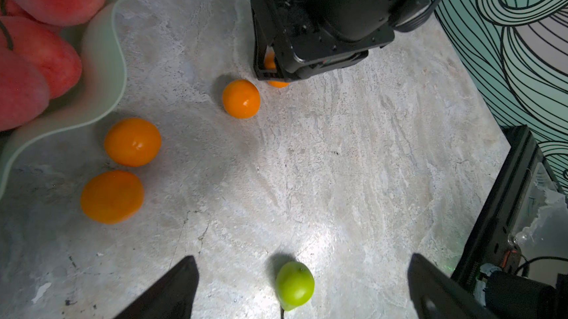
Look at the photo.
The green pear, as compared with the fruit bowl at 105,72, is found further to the right in the image.
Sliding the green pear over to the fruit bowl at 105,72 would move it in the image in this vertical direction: up.
